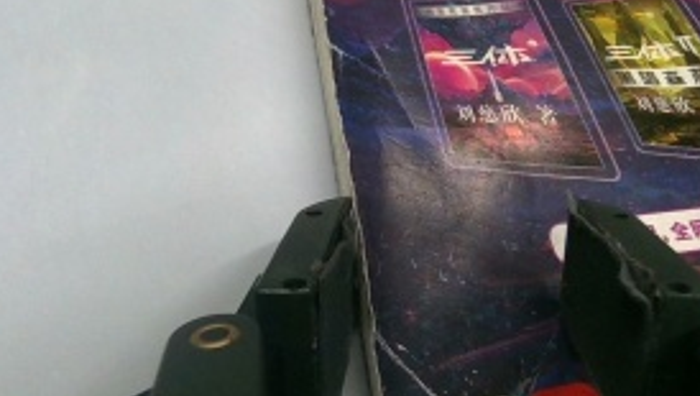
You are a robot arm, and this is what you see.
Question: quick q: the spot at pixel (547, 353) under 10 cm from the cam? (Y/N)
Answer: Y.

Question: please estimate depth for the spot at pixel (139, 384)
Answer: 9.9 cm.

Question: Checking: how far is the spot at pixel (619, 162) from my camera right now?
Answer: 10.8 cm.

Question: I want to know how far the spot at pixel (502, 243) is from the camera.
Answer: 9.3 cm.

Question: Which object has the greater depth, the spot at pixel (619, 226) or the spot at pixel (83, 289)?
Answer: The spot at pixel (83, 289).

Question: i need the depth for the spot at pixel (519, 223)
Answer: 9.5 cm.

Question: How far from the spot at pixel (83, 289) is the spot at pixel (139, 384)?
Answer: 2.2 cm.

